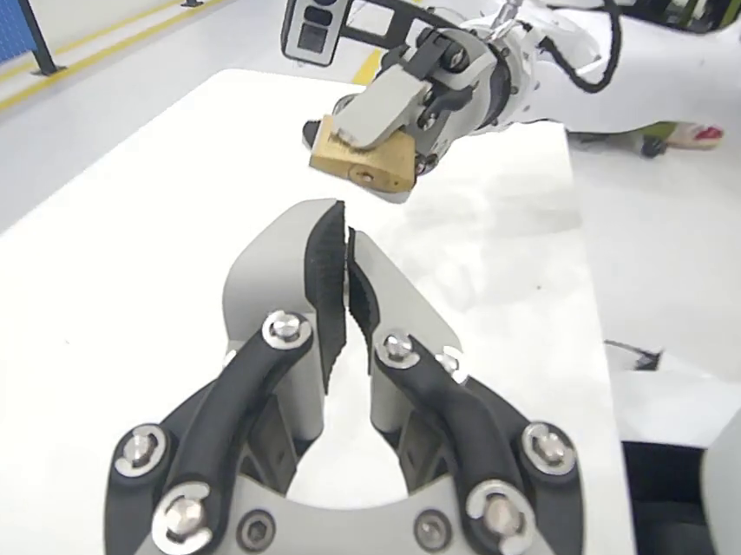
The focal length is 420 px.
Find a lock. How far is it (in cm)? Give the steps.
Position in the image: (378, 168)
Endpoints: (314, 144), (416, 169)
Size in pixels = √((416 - 314)² + (169 - 144)²) = 105 px
True size ≈ 4.5 cm
Distance = focal length · true size / size in pixels = 420 · 4.5 / 105 = 18.0 cm
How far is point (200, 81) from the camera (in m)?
2.215
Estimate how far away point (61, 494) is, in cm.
24.9
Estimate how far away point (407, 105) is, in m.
0.183
